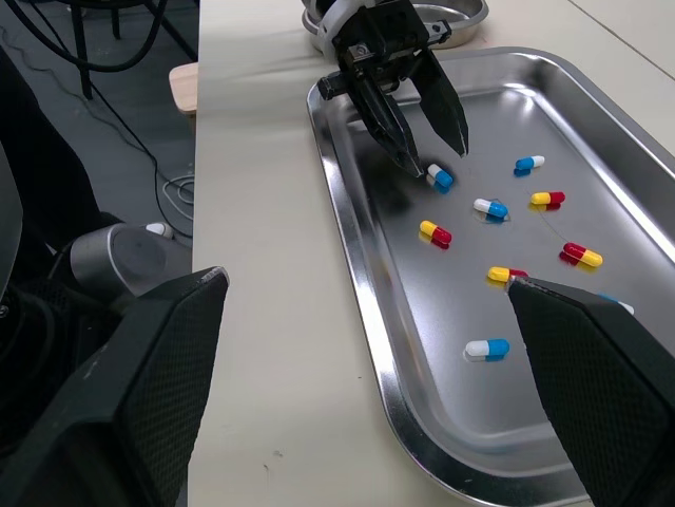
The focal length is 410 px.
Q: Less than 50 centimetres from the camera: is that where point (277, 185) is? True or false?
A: true
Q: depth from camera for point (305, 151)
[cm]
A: about 30.2 centimetres
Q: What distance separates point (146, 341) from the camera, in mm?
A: about 63 millimetres
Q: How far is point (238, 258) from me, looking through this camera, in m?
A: about 0.247 metres
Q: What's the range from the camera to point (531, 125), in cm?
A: about 30.4 centimetres
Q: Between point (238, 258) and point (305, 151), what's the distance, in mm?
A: about 102 millimetres
